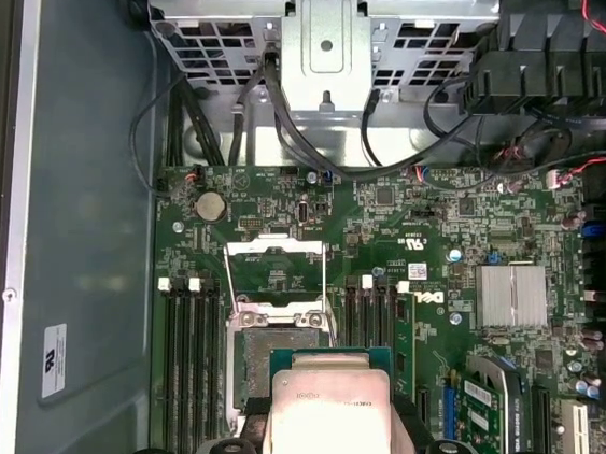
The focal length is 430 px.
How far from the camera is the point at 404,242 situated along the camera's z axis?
0.300 meters

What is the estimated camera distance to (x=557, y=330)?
0.953 feet

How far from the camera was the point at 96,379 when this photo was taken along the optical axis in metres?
0.223

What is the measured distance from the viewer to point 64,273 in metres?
0.195

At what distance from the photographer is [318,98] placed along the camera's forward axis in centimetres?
22.8

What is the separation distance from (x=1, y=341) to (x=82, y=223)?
75 millimetres

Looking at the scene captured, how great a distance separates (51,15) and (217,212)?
0.151 meters

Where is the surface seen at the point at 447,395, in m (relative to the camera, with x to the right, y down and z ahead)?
(0.097, 0.114, 0.282)

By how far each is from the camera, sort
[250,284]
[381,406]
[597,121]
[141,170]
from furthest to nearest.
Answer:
[250,284] → [141,170] → [597,121] → [381,406]

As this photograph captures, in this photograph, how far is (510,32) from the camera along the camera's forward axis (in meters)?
0.234

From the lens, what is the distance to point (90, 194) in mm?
219

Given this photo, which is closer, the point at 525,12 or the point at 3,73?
the point at 3,73

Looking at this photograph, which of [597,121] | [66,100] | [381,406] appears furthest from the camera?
[597,121]

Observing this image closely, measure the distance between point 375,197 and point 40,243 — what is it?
206 mm

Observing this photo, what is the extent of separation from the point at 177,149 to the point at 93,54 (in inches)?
4.28

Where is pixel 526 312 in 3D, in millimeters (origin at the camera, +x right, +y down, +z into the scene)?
(150, 57, 281)

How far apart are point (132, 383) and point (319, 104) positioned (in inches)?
8.10

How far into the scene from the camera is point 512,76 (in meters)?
0.234

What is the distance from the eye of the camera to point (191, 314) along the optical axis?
29.4cm

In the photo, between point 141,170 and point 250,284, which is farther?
point 250,284

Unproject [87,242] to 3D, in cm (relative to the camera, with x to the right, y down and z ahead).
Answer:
(-10.9, 0.8, 21.7)

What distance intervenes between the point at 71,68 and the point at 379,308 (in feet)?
0.731

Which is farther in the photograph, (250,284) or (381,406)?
(250,284)
